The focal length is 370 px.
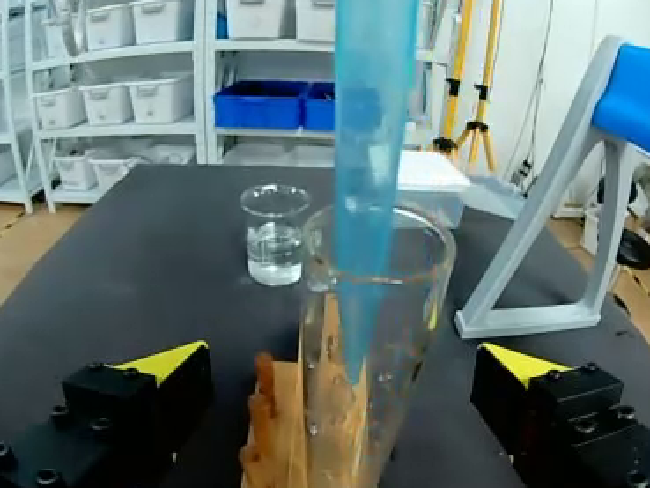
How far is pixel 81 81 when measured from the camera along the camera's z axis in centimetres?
196.1

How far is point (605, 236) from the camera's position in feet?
0.876

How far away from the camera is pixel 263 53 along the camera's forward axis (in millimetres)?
2000

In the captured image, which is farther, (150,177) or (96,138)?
(96,138)

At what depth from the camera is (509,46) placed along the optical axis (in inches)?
75.02

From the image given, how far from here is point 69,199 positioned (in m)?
1.936

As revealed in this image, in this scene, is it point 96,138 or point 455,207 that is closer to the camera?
point 455,207

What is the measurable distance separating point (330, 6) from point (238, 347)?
4.958 feet

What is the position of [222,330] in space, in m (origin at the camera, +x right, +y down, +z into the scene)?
(-0.089, 0.075, 0.308)

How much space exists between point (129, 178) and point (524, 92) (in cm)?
238.7

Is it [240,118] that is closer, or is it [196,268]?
[196,268]

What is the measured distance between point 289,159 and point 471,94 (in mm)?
1198

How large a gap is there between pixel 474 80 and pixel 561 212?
1.132 m

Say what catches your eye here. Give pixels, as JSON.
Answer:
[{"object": "clear test tube", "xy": [365, 390]}, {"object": "beaker", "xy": [272, 235]}]

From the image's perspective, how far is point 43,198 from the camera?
2.115 m

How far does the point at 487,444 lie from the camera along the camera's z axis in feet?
0.705

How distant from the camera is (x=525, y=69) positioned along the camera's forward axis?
6.486ft

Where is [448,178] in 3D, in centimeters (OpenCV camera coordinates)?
(15.9, -8.4, 45.8)
